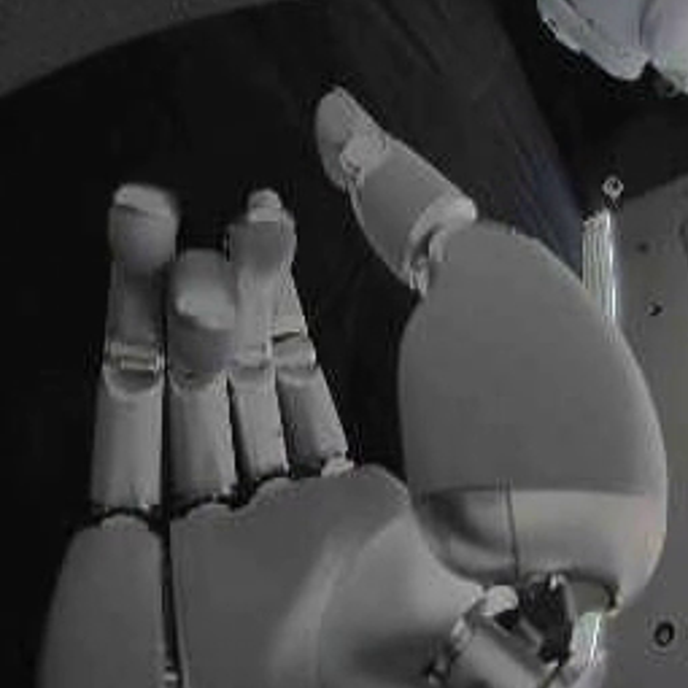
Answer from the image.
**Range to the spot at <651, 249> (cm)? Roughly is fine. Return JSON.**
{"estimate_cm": 233}

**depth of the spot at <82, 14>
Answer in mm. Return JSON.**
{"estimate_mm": 178}

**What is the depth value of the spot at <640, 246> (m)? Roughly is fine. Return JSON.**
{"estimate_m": 2.42}

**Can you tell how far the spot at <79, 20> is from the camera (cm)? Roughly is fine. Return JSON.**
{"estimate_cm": 18}

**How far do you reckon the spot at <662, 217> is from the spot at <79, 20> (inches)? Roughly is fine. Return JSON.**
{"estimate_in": 144}

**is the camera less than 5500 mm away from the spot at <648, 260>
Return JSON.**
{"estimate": true}

